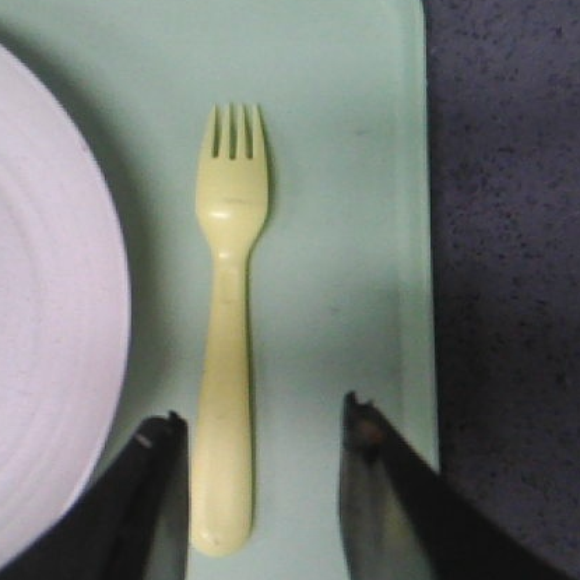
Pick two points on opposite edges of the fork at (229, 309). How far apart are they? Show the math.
Real span ≈ 15.6 cm
Endpoints: (225, 554), (233, 105)
Span in pixels = √((233 - 225)² + (554 - 105)²) = 449 px
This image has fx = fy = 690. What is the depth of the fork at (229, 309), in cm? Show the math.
Depth = focal length × real span / span in pixels = 690 × 15.6 / 449 = 24.0 cm
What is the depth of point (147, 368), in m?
0.242
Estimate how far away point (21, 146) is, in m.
0.237
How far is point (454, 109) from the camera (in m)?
0.251
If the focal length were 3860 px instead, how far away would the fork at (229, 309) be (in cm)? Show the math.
Depth = focal length × real span / span in pixels = 3860 × 15.6 / 449 = 134.1 cm
